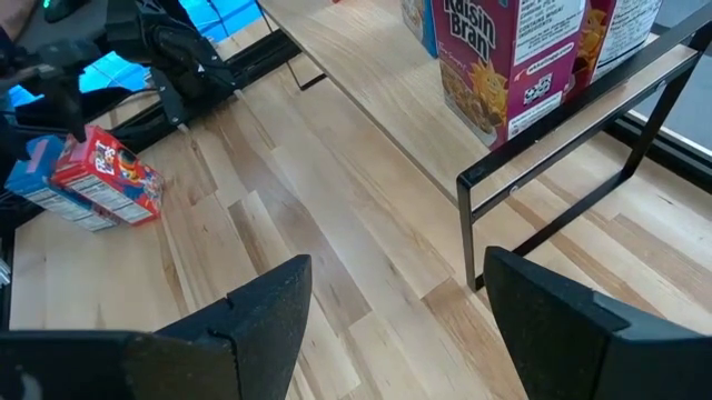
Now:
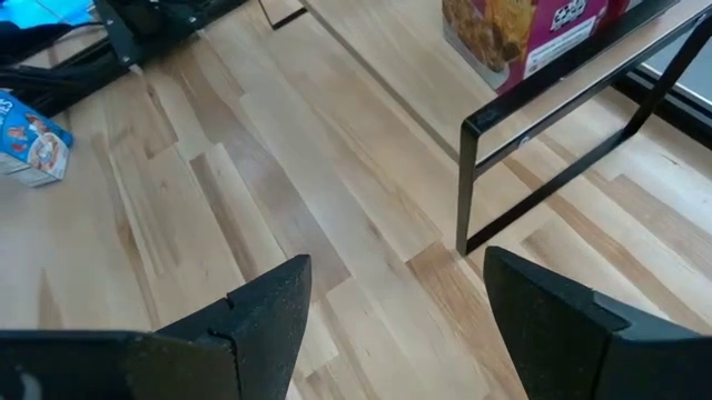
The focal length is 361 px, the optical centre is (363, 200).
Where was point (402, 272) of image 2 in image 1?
[418, 307]
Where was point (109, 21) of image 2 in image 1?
[162, 88]
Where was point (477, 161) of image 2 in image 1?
[473, 208]
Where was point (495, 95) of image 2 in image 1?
[488, 151]
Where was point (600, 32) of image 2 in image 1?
[568, 101]
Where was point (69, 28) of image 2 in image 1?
[129, 93]
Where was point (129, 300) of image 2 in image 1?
hidden
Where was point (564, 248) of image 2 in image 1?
hidden
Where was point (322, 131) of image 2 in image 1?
[344, 179]
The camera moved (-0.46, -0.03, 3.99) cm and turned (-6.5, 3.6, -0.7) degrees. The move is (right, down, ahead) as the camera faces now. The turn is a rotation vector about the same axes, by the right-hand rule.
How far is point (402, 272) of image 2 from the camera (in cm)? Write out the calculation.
In image 1: (418, 307)
Lens distortion: small
With the camera's turn undone = (418, 307) rotated by (6.5, -3.6, 0.7) degrees = (393, 264)
Disparity in x = 393 - 402 = -9 px, too small to triangulate
Depth by eye ≈ 31.8 cm
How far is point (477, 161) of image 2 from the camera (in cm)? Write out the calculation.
In image 1: (473, 208)
Lens distortion: small
With the camera's turn undone = (473, 208) rotated by (6.5, -3.6, 0.7) degrees = (449, 168)
Disparity in x = 449 - 477 = -28 px
Pixels from centre = 449 - 363 = 86 px
Depth = (focal length × move right - pixels from centre × move ahead) / disparity = (361 × (-0.46) - 86 × 3.99) / (-28) = (-166.06 - 343.14) / (-28) = -509.2 / (-28) = 18.2 cm
